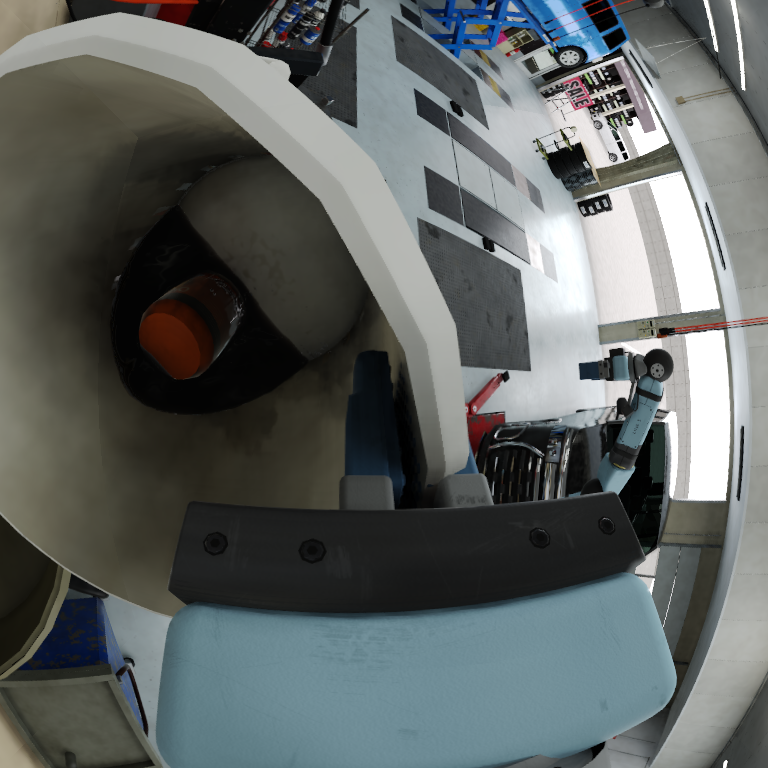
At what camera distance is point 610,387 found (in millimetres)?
7945

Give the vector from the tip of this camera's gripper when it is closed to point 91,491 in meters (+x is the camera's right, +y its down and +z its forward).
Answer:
(-0.179, 0.062, 0.032)

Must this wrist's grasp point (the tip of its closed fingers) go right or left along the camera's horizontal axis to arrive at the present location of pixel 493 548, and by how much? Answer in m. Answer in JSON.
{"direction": "right", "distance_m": 0.018}

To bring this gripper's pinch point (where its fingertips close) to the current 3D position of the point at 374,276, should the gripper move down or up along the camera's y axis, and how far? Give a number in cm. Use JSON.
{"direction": "up", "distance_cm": 2.0}

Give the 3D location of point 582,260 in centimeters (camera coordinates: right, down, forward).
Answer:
(457.7, -284.8, 720.3)

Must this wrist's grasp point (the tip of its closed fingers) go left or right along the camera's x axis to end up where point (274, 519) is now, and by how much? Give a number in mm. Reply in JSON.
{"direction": "left", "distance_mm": 22}

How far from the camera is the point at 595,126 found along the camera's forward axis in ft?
53.959

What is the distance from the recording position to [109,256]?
0.640ft

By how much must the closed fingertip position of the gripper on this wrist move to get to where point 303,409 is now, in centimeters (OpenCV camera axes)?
(-6.1, 1.5, 13.2)

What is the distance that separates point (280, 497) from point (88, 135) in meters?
0.209

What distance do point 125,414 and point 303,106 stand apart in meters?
0.247

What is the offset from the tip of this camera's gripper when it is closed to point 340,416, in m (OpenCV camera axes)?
(-0.029, 0.017, 0.091)

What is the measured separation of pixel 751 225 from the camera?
3.217 metres

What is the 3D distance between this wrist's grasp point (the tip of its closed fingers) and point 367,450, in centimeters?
4.8

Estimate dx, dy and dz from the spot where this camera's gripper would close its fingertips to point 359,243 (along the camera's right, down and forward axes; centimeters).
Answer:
(-0.6, -2.5, -7.8)

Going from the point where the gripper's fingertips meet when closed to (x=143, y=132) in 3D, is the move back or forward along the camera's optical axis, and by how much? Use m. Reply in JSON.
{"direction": "back", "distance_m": 0.021}

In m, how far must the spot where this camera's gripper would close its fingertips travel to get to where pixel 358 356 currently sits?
0.022

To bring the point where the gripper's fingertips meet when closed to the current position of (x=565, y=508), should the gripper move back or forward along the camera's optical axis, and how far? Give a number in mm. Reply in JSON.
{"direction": "back", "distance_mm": 63}

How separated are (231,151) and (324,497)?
23.1cm

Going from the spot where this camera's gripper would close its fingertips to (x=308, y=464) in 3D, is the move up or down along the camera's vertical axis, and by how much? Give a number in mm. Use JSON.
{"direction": "down", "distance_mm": 45}
